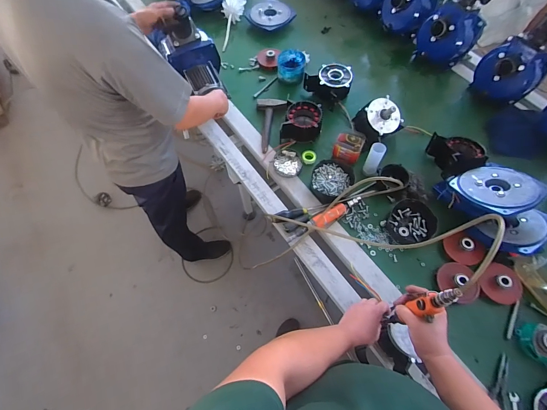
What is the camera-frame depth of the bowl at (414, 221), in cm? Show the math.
Edge pixels: (385, 223), (437, 222)
Physical size across the view ≈ 16.6 cm
Size in the image = √((437 - 385)² + (223 - 222)²) = 52 px
Focal length ≈ 300 px
Distance from the camera = focal length × physical size / size in the image = 300 × 16.6 / 52 = 95.8 cm
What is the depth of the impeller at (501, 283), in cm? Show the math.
Edge pixels: (484, 273), (521, 297)
Physical size across the view ≈ 12.6 cm
Size in the image = √((521 - 484)² + (297 - 273)²) = 44 px
Distance from the camera = focal length × physical size / size in the image = 300 × 12.6 / 44 = 85.9 cm
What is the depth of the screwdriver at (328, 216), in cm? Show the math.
Edge pixels: (287, 239), (361, 199)
Physical size across the view ≈ 27.0 cm
Size in the image = √((361 - 287)² + (239 - 199)²) = 84 px
Distance from the camera = focal length × physical size / size in the image = 300 × 27.0 / 84 = 96.4 cm
